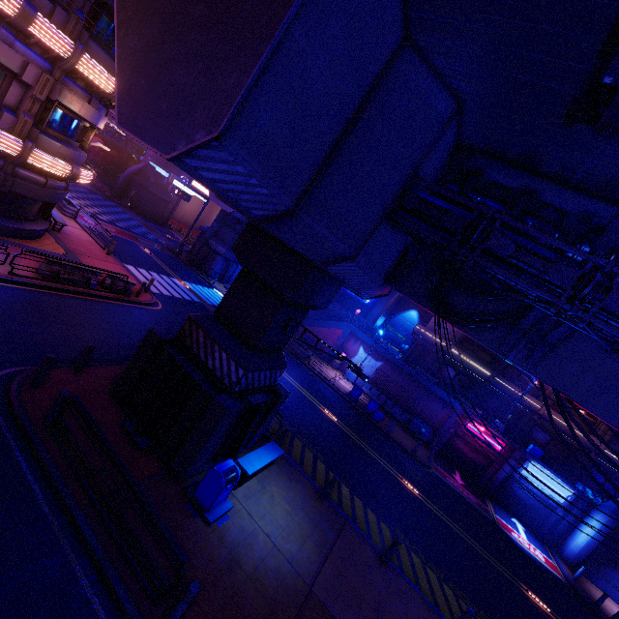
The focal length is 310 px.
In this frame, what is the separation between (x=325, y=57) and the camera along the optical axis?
18.4 feet

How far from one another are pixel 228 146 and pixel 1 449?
8490 mm

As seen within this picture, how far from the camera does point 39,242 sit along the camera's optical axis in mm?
17062

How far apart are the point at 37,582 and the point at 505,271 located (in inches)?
436

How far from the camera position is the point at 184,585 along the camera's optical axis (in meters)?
6.73

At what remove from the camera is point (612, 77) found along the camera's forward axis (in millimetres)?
4070

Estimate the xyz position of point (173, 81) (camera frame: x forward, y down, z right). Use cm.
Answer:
(538, -396, -236)

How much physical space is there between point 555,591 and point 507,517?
6.32 m

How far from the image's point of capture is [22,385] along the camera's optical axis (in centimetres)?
867

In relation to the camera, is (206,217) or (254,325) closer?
(254,325)

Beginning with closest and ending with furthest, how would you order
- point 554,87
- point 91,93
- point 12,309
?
point 554,87, point 12,309, point 91,93

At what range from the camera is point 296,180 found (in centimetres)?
691

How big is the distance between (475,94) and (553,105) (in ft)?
5.52

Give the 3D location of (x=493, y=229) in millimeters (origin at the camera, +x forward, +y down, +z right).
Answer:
(7207, -1858, 4290)

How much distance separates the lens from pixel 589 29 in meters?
4.82

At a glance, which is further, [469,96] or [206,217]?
[206,217]

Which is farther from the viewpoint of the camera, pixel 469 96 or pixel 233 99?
pixel 469 96

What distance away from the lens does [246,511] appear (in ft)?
31.1

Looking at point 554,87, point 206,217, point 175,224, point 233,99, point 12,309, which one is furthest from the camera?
point 206,217

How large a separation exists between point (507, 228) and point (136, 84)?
996 cm

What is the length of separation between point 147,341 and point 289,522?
7499 millimetres

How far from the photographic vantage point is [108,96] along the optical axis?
15297 millimetres

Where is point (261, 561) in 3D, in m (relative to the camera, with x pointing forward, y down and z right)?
(8.31, 6.77, -1.29)
